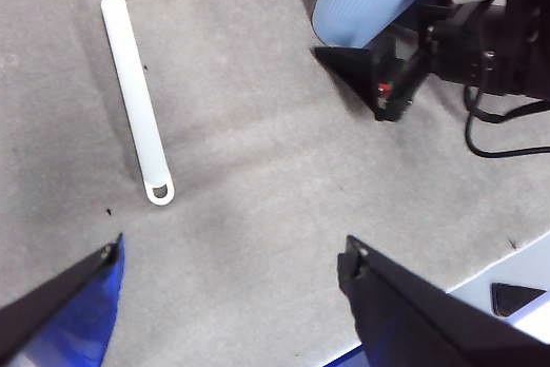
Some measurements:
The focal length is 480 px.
- If I slice the image with a vertical cut through the gripper, which piece, left or right, would contain the handle?
A: left
B: right
- A
- Hit the handle sideways toward the farthest side edge of the frame. Which way is that, left or right?
A: left
B: right
- B
